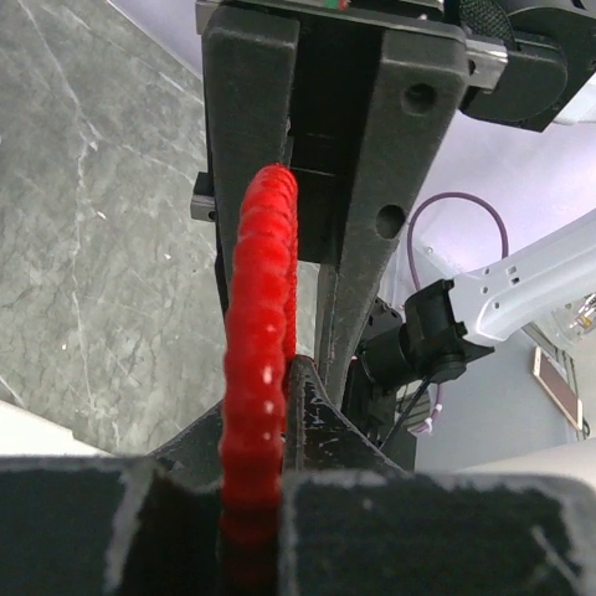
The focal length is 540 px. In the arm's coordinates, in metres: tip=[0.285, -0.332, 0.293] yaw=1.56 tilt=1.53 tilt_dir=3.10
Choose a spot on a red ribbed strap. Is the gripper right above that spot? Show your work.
Red ribbed strap: pixel (261, 316)
Going straight down, the gripper lands at: (14, 536)
Offset right in the picture ≈ -0.043 m, ignoring height (the point only appears right of the landing spot because of the viewpoint)
Offset up in the picture ≈ -0.029 m, ignoring height (the point only appears above the landing spot because of the viewpoint)
Picture right, in the arm's axes = (cos(yaw), sin(yaw)) = (cos(1.56), sin(1.56)) = (0.011, 1.000)
Picture up, in the arm's axes = (-sin(yaw), cos(yaw)) = (-1.000, 0.011)
Move = offset right × picture right + offset up × picture up = -0.043 × (0.011, 1.000) + (-0.029) × (-1.000, 0.011) = (0.029, -0.043) m
Target = tip + move = (0.285, -0.332) + (0.029, -0.043) = (0.314, -0.375) m
Distance to move = √(0.029² + (-0.043)²) = 0.052 m
Lined up (within 0.02 m)? 0.052 ≥ 0.02, so no
